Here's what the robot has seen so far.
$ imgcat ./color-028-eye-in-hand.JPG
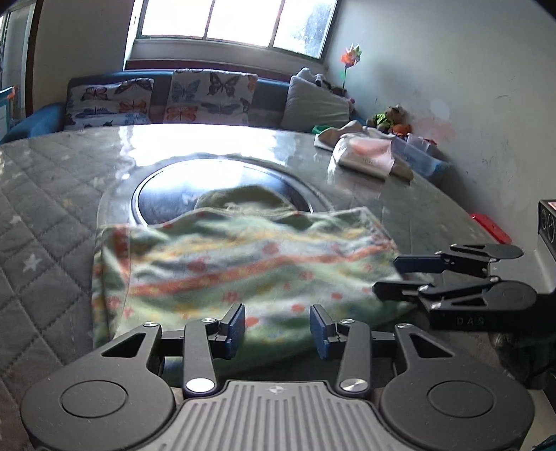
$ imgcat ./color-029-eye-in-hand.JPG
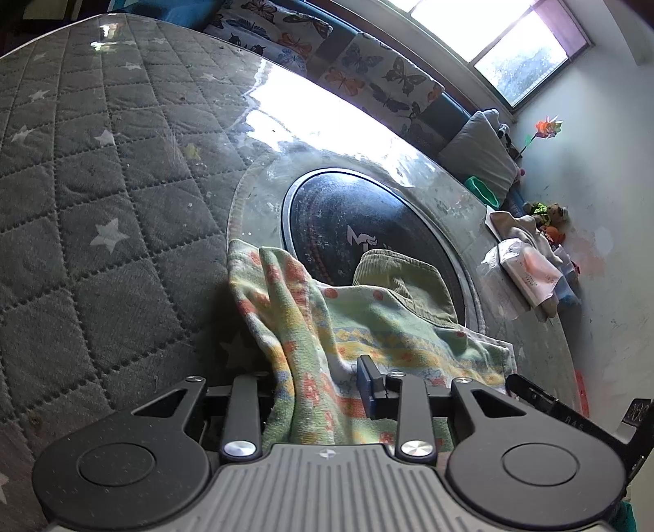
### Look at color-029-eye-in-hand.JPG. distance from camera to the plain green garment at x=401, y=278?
Estimated at 0.261 meters.

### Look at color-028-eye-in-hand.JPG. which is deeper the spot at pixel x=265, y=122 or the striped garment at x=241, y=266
I think the spot at pixel x=265, y=122.

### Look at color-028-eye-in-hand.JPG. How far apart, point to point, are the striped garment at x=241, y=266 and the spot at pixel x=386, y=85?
About 2.418 meters.

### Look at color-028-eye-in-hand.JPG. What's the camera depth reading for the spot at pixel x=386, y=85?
Roughly 1.980 meters.

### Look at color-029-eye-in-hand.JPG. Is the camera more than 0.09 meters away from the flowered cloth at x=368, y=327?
yes

